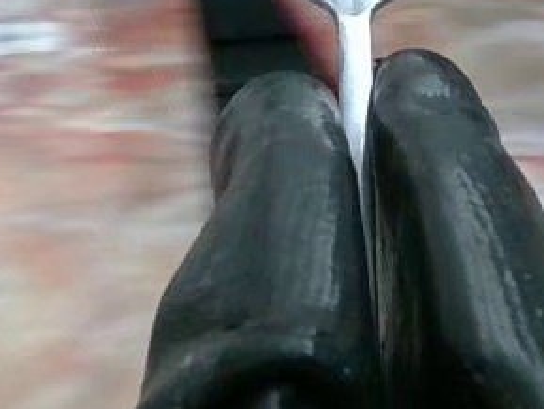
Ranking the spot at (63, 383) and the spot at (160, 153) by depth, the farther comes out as the spot at (160, 153).
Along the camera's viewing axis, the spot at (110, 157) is 43 cm out.
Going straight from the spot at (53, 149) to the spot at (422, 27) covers 29 cm.
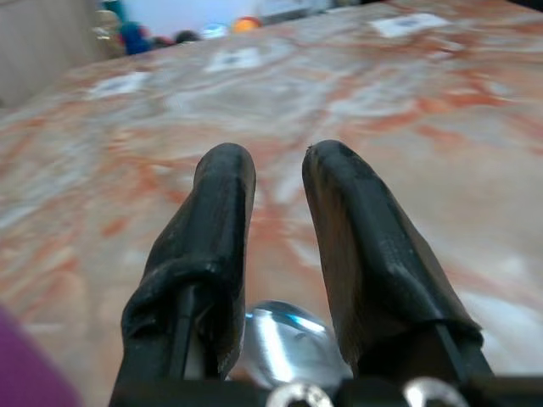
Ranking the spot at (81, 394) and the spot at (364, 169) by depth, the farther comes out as the spot at (81, 394).
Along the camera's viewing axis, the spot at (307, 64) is 50 cm out.
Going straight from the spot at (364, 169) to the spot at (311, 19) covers 79 cm.
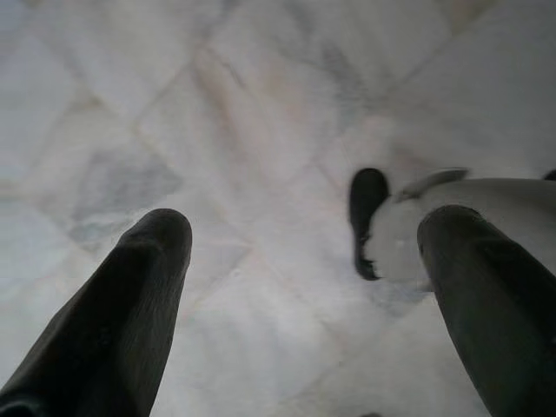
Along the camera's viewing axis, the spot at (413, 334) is 62 cm out.
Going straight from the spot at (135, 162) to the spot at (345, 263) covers 41 cm.
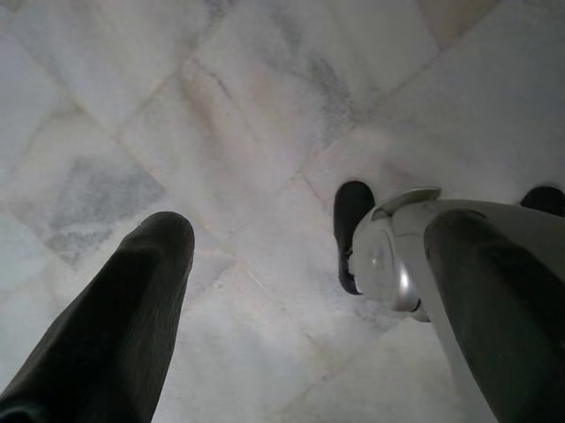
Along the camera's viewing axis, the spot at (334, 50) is 57 cm out.
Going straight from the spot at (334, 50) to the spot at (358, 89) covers 7 cm.
